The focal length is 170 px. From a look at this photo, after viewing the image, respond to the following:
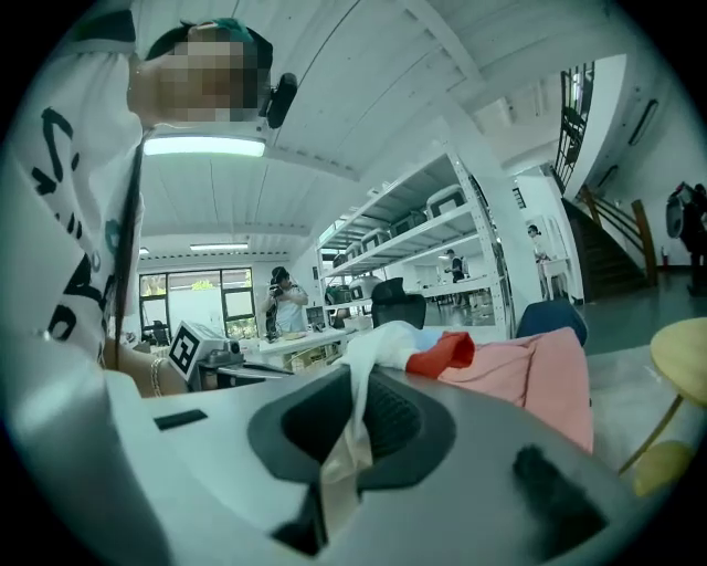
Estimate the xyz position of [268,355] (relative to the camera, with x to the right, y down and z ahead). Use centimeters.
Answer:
(-74.0, 60.3, 123.1)

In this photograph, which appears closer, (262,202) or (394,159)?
(394,159)

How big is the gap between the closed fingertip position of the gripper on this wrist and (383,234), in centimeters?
149.6

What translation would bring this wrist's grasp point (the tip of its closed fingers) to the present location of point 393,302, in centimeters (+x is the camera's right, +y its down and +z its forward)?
(26.4, 8.2, 105.3)

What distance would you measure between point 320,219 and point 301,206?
49.0 cm

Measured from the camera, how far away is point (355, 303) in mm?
1693

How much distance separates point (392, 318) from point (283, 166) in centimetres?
207.3

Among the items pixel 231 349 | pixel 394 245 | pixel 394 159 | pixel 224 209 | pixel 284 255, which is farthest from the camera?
pixel 284 255

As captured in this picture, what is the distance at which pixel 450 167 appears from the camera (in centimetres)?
97.5

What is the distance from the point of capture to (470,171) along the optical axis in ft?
3.613

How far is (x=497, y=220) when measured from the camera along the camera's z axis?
0.975 m

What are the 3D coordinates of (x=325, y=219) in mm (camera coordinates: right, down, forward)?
(-639, -1264, 3138)

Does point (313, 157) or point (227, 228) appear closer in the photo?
point (313, 157)

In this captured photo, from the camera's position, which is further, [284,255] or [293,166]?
[284,255]

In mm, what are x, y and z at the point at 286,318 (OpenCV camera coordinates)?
(-827, 416, 1831)

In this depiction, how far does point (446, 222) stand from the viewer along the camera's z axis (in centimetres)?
97.3

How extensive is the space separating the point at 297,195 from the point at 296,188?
0.566 feet

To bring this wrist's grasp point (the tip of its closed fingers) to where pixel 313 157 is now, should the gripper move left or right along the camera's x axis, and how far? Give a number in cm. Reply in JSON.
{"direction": "left", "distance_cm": 57.0}

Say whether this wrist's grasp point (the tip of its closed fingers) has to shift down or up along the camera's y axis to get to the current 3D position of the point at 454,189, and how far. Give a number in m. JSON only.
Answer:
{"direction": "up", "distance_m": 0.678}

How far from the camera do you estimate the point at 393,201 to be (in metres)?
1.415

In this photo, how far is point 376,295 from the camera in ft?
4.115

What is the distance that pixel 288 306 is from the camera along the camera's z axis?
1894 mm

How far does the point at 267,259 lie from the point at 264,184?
8.437 ft

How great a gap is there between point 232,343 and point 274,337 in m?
1.518

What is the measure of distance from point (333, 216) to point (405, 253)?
1855 mm

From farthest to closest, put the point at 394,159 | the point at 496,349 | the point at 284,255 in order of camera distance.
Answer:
the point at 284,255 → the point at 394,159 → the point at 496,349

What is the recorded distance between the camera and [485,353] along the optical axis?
39.5 cm
